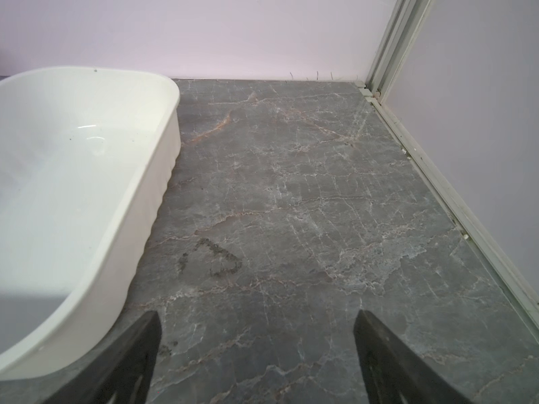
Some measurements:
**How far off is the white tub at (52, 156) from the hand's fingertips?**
10.6 inches

